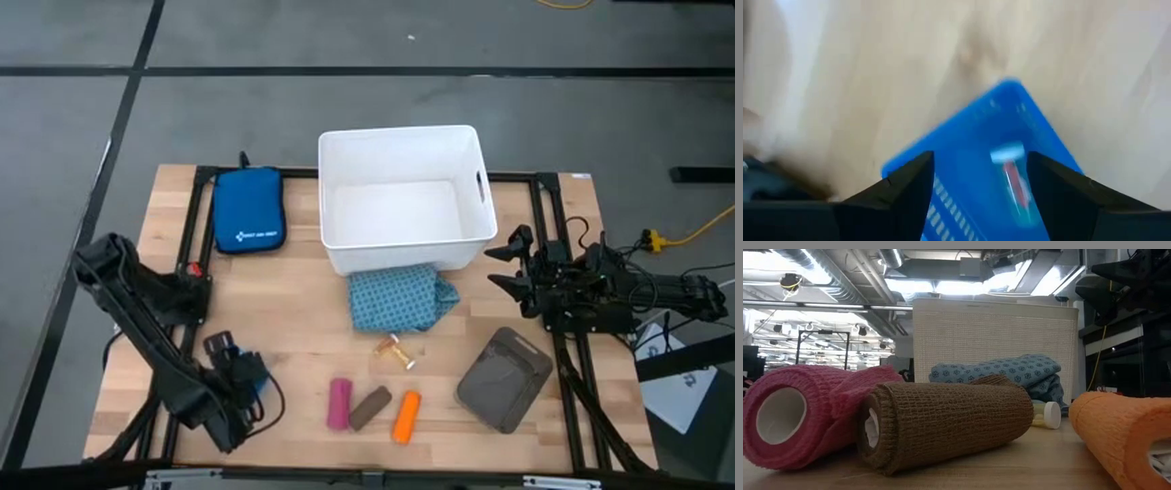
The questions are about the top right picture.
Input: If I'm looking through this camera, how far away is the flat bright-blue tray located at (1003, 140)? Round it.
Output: 20 centimeters
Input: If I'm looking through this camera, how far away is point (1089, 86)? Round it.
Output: 19 centimeters
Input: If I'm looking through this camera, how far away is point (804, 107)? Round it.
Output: 23 centimeters
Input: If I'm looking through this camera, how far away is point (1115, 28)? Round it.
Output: 18 centimeters
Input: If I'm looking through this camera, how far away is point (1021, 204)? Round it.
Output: 21 centimeters
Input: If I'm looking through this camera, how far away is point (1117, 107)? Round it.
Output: 19 centimeters
